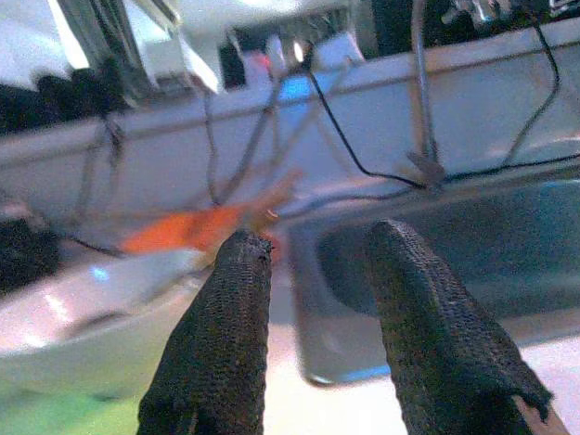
Question: Camera distance of the spot at <290, 294>?
A) 0.376 m B) 0.182 m
Answer: A)

Question: Say the depth of the spot at <425, 177>.
A) 0.612 m B) 0.389 m
Answer: A)

Question: How far does the spot at <510, 180> lie from the point of view of this shot?
A) 1.150 m B) 0.336 m C) 0.621 m D) 2.130 m
Answer: C)

Question: I'd like the distance from the camera to the spot at <370, 383>.
A) 0.966 m B) 1.995 m C) 0.227 m D) 0.468 m
Answer: C)

Question: What's the depth to the spot at <246, 186>?
A) 0.074 m B) 0.319 m C) 0.154 m D) 0.664 m
Answer: D)

Question: What depth would a depth sensor at the camera report for the spot at <239, 349>?
A) 0.133 m B) 0.063 m
Answer: B)

Question: Range to the spot at <318, 418>?
A) 0.105 m B) 0.210 m
Answer: B)

Question: Say how far the spot at <239, 349> is from the spot at <425, 177>.
A) 0.603 m B) 0.933 m
Answer: A)

